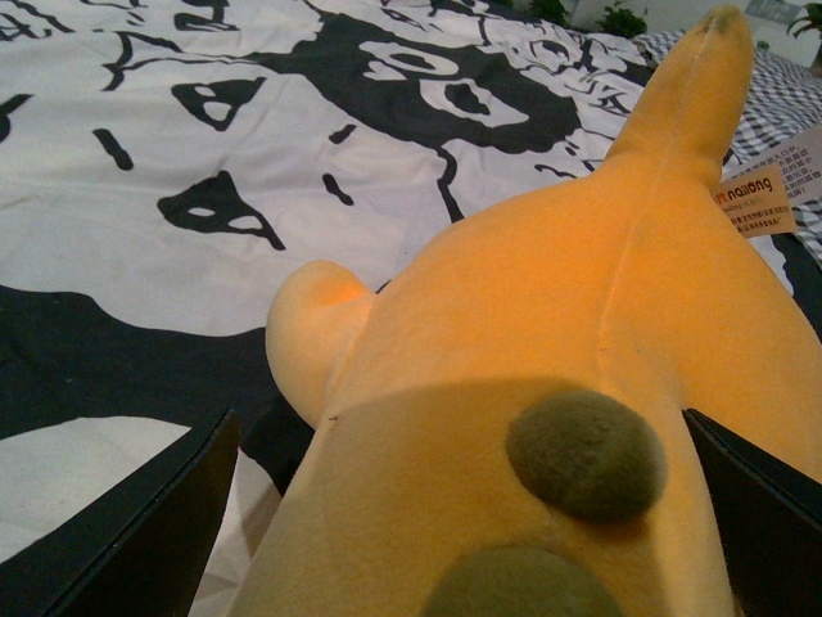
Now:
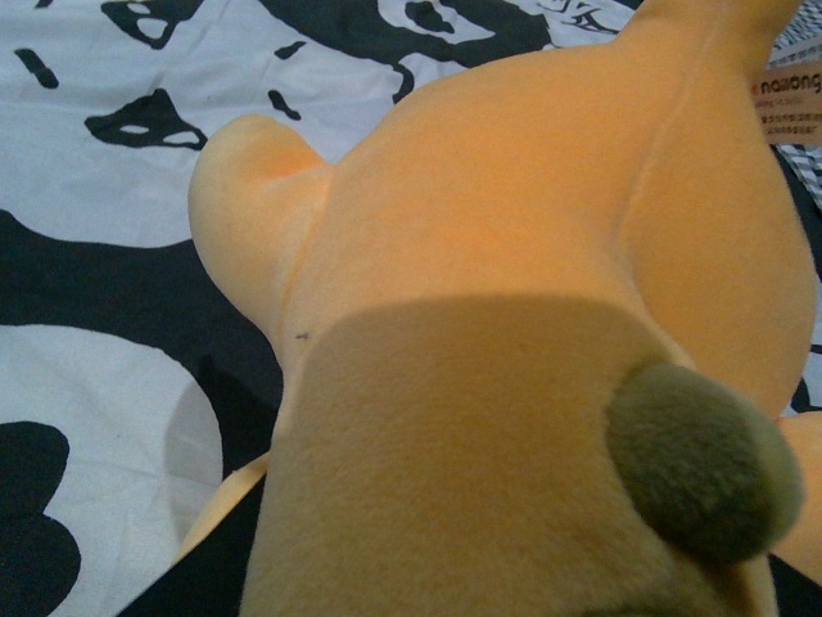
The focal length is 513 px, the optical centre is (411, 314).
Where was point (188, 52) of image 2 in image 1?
[248, 134]
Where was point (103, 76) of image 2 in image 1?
[172, 158]
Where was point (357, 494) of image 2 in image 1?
moved
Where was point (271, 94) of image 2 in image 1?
[325, 177]
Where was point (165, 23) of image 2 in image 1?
[228, 106]
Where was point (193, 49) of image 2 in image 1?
[253, 131]
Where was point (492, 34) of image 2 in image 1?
[526, 117]
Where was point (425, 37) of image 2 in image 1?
[465, 121]
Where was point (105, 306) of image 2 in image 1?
[181, 397]
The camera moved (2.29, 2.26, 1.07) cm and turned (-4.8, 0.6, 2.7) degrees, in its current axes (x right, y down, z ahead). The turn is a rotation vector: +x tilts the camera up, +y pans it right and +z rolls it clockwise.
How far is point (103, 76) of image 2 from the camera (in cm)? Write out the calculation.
Match in image 1: (172, 158)
Lens distortion: small
Corrected for the turn = (172, 158) rotated by (4.8, -0.6, -2.7) degrees = (150, 121)
Disparity in x = 150 - 103 = 47 px
Pixels from centre = 150 - 411 = -261 px
Depth = (focal length · move right - pixels from centre · move ahead) / disparity = (513 · 2.29 - (-261) · 1.07) / 47 = (1174.77 - (-279.27)) / 47 = 1454.04 / 47 = 30.9 cm
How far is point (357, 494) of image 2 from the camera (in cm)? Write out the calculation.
Match in image 1: it moved, so can't triangulate
Depth ≈ 6.1 cm
